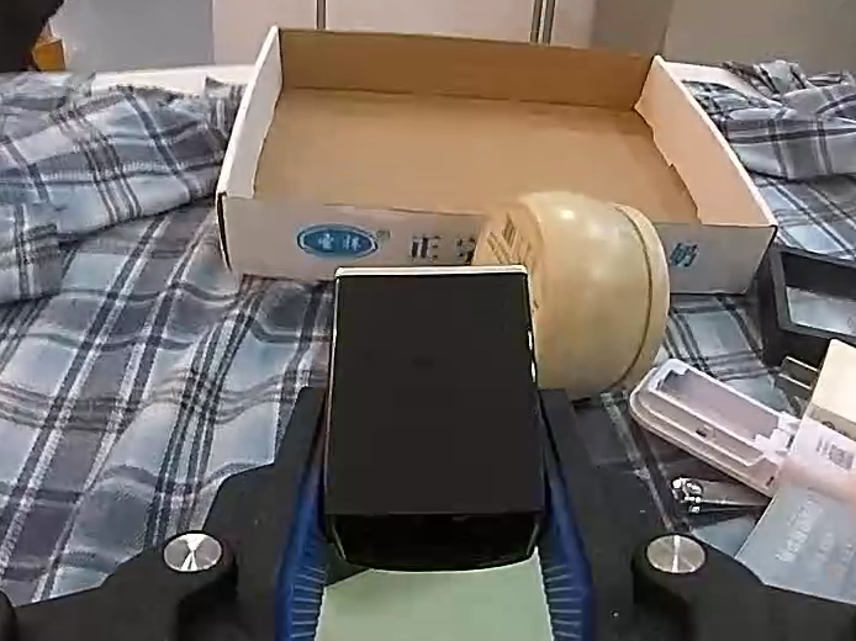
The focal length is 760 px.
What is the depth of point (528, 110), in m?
0.463
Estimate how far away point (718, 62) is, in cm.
143.9
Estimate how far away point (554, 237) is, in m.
0.237
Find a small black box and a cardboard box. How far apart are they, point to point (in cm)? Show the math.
Small black box: pixel (436, 407), depth ≈ 10.3 cm
Cardboard box: pixel (374, 146), depth ≈ 40.9 cm
Gap in the image plane ≈ 7.1 cm
Depth gap = 40.9 - 10.3 = 30.6 cm
Distance = √(gap in the image plane² + depth gap²) = √(7.1² + 30.6²) = 31.4 cm
